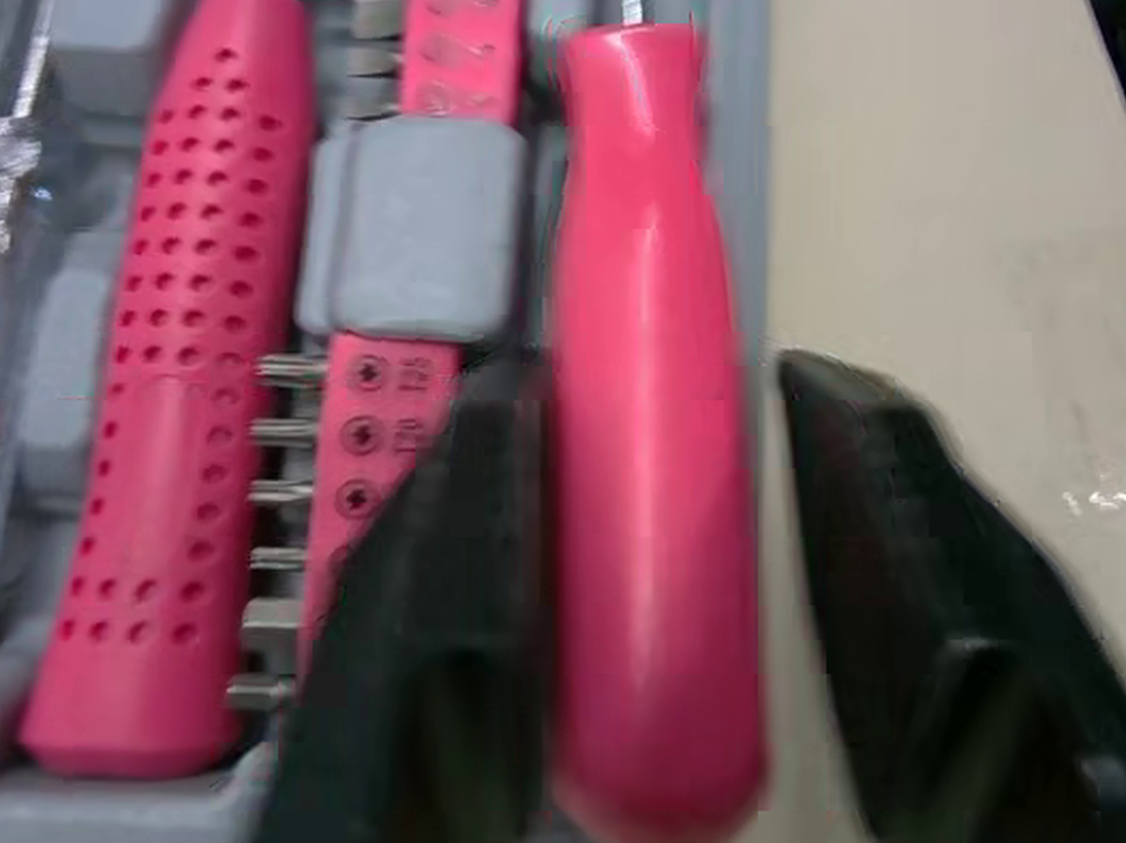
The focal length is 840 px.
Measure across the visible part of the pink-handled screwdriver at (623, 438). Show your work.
Physical size: about 2.0 cm
Endpoints: (555, 438), (746, 438)
Apparent size = 746 - 555 = 191 px
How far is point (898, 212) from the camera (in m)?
0.12
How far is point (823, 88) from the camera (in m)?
0.13
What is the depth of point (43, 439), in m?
0.11
